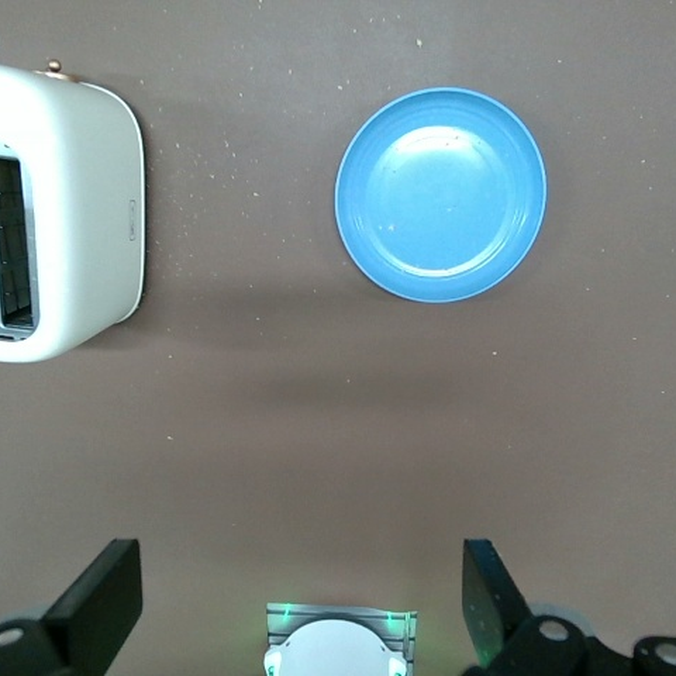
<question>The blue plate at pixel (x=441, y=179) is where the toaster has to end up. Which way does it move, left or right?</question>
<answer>right</answer>
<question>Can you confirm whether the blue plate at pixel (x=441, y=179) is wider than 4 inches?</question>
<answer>yep</answer>
